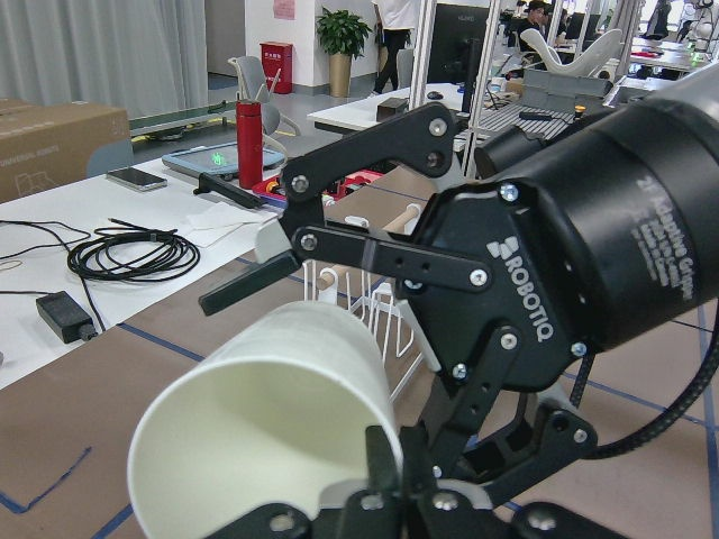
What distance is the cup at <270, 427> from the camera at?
That's 212 mm.
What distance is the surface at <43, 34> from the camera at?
That's 3242 mm.
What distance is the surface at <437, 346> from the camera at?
That's 184 mm.
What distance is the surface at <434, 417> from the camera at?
That's 193 mm.
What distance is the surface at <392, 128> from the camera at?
That's 168 mm.
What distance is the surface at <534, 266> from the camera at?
That's 180 mm.
